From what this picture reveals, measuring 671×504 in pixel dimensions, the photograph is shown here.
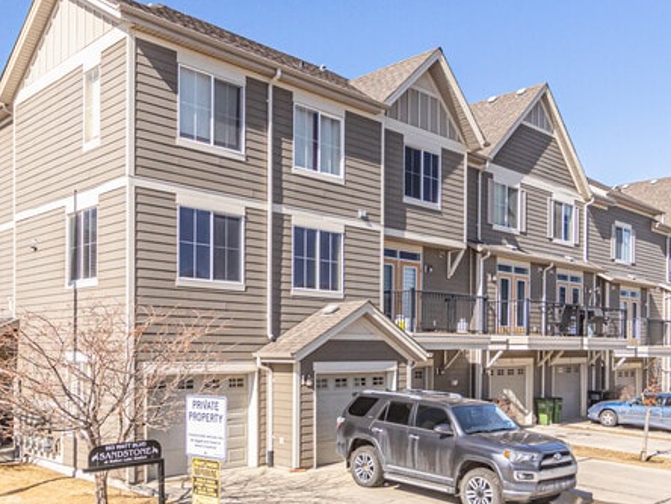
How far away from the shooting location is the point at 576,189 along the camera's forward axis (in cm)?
2974

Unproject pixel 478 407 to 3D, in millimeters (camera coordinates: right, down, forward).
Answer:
(2741, 2980, 14708)

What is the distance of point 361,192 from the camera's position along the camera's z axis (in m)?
19.8

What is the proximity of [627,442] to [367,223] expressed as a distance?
1101cm

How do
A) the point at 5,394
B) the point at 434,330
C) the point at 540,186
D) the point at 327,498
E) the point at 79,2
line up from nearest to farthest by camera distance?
the point at 5,394 → the point at 327,498 → the point at 79,2 → the point at 434,330 → the point at 540,186

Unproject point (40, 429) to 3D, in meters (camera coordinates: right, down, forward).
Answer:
(-4.13, 2.47, 11.03)

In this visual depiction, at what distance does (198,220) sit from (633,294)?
81.3 feet

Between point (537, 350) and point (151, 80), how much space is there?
1579 cm

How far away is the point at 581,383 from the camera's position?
30055 millimetres

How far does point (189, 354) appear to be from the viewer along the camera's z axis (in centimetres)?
1541

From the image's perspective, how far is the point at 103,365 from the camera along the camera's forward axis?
11078 mm

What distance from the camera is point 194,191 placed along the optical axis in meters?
16.1

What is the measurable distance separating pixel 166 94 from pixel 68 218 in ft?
12.4

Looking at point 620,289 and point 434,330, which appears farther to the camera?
point 620,289

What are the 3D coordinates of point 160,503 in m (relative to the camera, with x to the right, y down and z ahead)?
(-2.23, 3.21, 10.05)

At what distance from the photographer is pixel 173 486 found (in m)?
15.0

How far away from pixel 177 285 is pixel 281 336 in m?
3.00

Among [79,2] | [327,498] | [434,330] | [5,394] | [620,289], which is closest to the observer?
[5,394]

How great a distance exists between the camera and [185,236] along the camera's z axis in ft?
52.4

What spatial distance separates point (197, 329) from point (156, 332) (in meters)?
0.99

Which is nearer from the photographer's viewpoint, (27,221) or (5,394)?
(5,394)

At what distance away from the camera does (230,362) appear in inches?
654

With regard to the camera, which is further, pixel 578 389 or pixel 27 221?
pixel 578 389
